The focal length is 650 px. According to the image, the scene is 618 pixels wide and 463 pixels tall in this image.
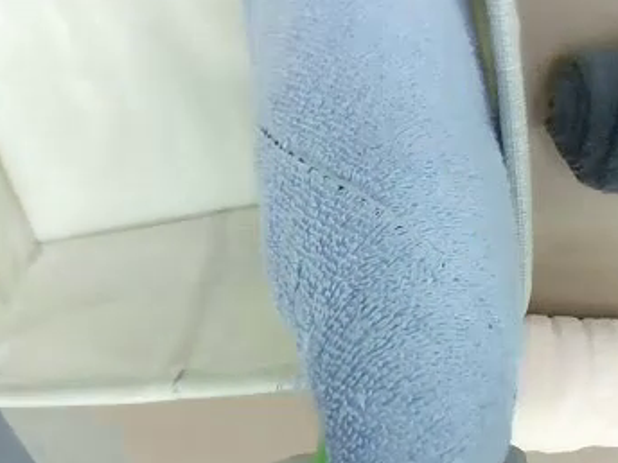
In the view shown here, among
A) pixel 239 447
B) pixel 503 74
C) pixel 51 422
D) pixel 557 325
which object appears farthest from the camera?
pixel 51 422

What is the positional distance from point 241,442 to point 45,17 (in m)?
0.33

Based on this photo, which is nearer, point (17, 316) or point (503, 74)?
point (503, 74)

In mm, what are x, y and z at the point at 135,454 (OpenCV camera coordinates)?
(-140, 179, 491)

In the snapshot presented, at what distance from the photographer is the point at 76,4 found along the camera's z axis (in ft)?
1.01

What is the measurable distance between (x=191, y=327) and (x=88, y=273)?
90 millimetres

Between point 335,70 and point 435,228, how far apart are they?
0.111 feet

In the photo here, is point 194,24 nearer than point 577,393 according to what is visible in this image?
Yes

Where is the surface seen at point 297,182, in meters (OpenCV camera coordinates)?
(-0.002, -0.009, 0.116)

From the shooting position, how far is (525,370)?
344 millimetres

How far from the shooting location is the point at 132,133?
0.34m

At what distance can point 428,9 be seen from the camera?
0.12 meters

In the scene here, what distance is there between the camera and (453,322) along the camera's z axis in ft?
0.35

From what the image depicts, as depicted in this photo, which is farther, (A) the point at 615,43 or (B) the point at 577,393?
(B) the point at 577,393

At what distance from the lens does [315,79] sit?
117 mm

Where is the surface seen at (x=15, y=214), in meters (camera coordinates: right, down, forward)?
(-0.172, -0.010, 0.355)

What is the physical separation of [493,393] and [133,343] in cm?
21.1

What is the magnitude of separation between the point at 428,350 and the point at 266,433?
1.267 feet

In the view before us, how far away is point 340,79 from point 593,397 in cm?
29.6

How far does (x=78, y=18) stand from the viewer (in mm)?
312

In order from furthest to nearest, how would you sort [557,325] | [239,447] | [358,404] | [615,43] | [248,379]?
[239,447], [557,325], [615,43], [248,379], [358,404]

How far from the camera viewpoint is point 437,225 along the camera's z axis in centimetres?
10.9

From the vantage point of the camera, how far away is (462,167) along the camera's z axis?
0.11 m
